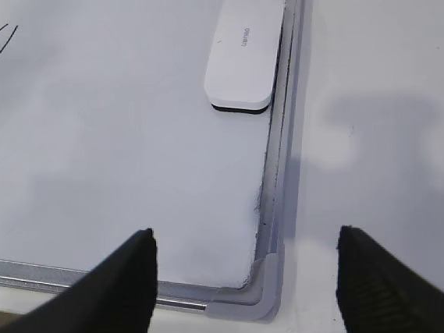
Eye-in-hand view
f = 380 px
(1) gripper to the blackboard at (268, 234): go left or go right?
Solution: Right.
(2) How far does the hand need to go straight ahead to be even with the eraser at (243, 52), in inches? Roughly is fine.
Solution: 10 in.
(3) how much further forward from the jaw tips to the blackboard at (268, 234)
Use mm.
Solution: 146 mm.
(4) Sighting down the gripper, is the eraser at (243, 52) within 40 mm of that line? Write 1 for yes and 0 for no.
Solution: 1
